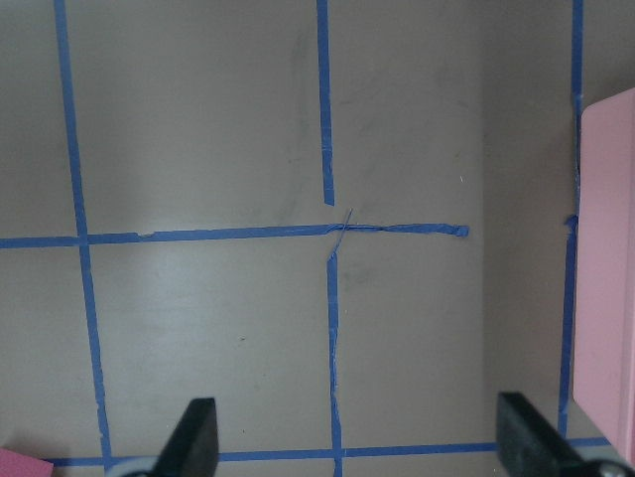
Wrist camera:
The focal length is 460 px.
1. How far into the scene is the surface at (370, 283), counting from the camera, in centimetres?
45.8 centimeters
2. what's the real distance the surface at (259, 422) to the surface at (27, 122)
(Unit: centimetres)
37.3 centimeters
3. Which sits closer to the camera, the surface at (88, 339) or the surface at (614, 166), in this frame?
the surface at (614, 166)
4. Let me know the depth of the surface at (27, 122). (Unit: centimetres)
43.7 centimeters
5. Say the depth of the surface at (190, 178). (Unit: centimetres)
44.4 centimeters
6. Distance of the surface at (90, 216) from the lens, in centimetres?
44.9 centimeters
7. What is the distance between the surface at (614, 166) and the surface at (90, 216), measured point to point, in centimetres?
47.3 centimeters
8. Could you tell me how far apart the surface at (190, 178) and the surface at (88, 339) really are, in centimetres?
19.5 centimeters
